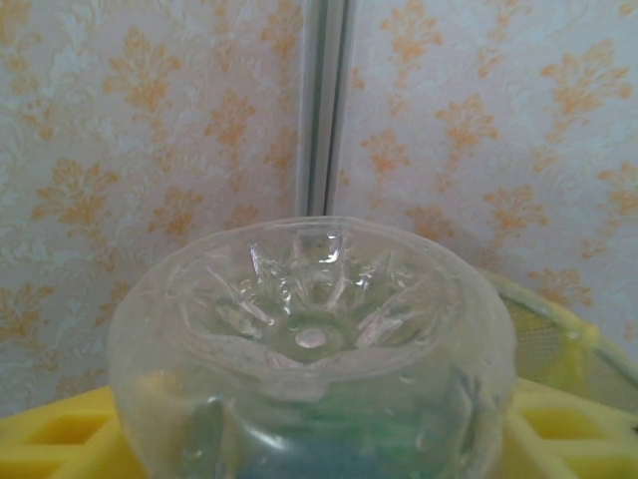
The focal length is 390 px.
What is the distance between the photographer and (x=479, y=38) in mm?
313

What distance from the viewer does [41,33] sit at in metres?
0.205

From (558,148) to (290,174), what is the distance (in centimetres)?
27.1

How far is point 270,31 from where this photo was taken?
1.088 feet

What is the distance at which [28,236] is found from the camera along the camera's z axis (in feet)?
0.821

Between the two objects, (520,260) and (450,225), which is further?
(450,225)

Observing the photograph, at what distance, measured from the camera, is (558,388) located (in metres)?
0.211

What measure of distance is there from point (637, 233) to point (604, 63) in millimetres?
140

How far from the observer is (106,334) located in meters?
0.348

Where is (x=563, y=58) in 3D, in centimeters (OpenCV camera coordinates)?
(18.4, -13.4, 28.6)

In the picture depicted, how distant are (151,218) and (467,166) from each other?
11.57 inches

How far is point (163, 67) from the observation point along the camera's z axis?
0.270 metres

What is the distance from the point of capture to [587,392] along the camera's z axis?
0.199m

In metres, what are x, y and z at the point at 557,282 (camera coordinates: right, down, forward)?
(0.240, 0.042, 0.383)

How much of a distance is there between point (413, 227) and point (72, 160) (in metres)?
0.347

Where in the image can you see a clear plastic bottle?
(309, 339)

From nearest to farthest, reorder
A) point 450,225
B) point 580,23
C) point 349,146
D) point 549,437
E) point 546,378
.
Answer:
point 549,437 → point 546,378 → point 580,23 → point 450,225 → point 349,146

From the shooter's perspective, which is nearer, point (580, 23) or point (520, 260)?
point (580, 23)
